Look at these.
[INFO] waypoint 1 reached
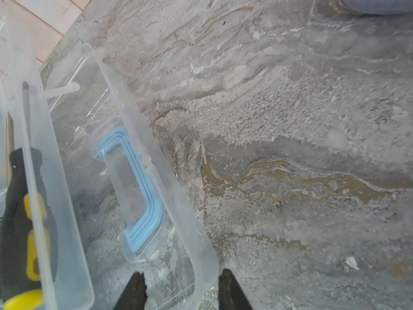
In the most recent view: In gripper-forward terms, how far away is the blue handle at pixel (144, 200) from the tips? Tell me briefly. 5.0 inches along the approach axis.
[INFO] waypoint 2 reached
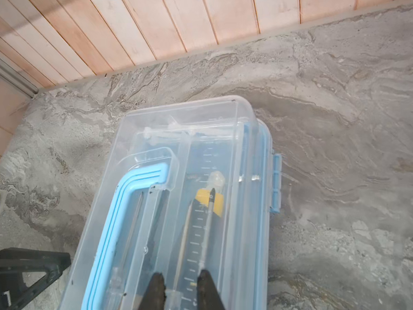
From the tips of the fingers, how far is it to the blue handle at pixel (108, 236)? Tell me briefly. 4.4 inches.
